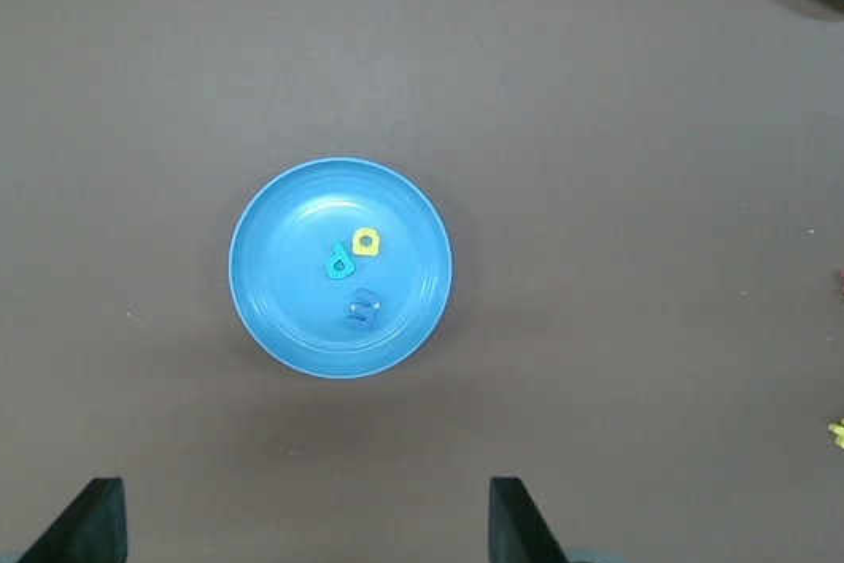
teleop check: sideways distance from claw to the blue plate at [340, 260]? Answer in meters. Number only. Positive means right. 0.003
Let me know the depth of the blue plate at [340, 260]. Answer in meters. Number only. 0.562
As viewed from the wrist camera, by how much is the blue plate at [340, 260] above or below the gripper's line? Answer in meters. Number only. Use signs: + is up. 0.025
